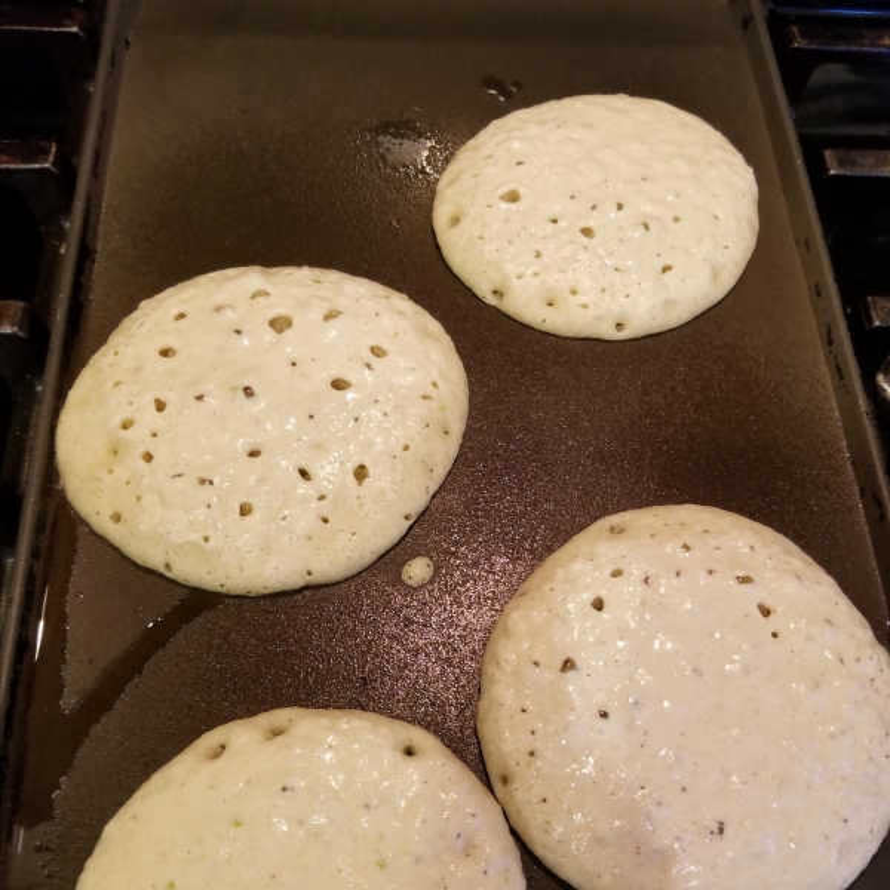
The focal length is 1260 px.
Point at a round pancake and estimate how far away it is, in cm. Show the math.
Pixel: (264, 429)
Edges: (60, 470), (466, 384)
Span in the image = sqrt((466 - 60)^2 + (470 - 384)^2) = 415 px
True span ≈ 12.3 cm
Depth = focal length * true span / span in the image = 1260 * 12.3 / 415 = 37.3 cm
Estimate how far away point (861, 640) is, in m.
0.359
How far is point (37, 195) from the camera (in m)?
0.413
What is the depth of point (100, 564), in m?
0.370
